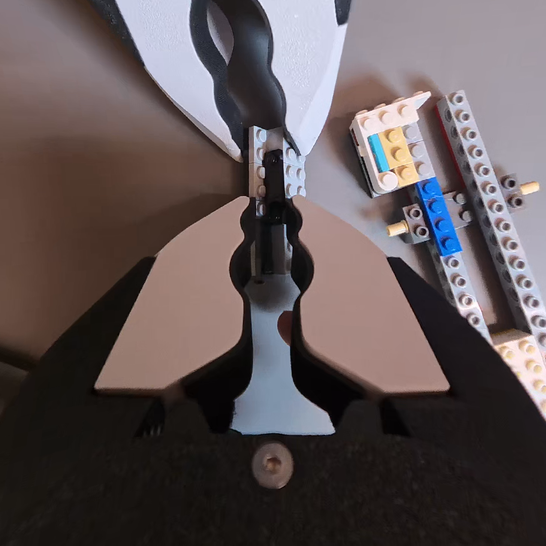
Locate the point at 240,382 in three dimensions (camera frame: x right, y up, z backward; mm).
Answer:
(-7, -23, -80)

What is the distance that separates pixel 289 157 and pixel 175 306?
9.1cm

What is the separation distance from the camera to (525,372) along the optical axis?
146mm

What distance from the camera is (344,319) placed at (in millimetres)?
80

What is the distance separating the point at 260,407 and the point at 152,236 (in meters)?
0.094

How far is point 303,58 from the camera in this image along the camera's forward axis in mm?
106

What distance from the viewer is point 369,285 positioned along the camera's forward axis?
8.8 cm

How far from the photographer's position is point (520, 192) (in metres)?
0.138

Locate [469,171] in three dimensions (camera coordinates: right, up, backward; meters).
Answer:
(0.084, 0.044, -0.143)

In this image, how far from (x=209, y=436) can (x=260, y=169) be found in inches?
4.30

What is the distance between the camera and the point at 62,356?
72 millimetres

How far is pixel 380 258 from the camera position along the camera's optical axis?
9.5cm

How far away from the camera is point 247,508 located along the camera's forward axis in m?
0.051

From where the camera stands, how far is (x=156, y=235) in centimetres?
16.5

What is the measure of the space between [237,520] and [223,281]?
0.050 meters

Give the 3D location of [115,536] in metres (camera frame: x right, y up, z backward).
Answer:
(-0.020, -0.032, -0.048)
